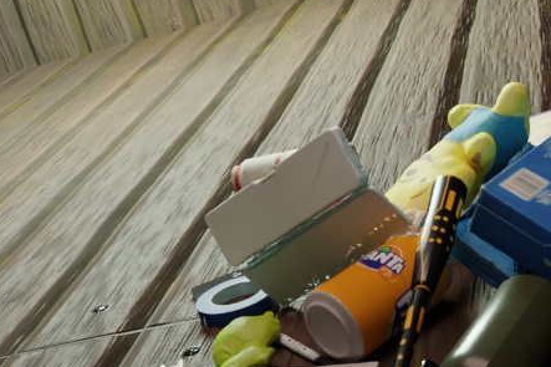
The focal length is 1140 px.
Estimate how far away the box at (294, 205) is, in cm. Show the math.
Edges: (227, 262), (365, 171)
Actual span ≈ 16.9 cm
Span in pixels = √((365 − 227)² + (262 − 171)²) = 165 px
Distance from the camera = focal length × actual span / span in pixels = 1140 × 16.9 / 165 = 116.8 cm
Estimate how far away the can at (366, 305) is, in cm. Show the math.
Edges: (302, 315), (418, 239)
Actual span ≈ 13.4 cm
Span in pixels = √((418 − 302)² + (315 − 239)²) = 139 px
Distance from the camera = focal length × actual span / span in pixels = 1140 × 13.4 / 139 = 109.9 cm
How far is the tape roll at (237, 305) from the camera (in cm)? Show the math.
Edges: (201, 322), (275, 301)
Actual span ≈ 8.5 cm
Span in pixels = √((275 − 201)² + (322 − 301)²) = 77 px
Distance from the camera = focal length × actual span / span in pixels = 1140 × 8.5 / 77 = 125.8 cm
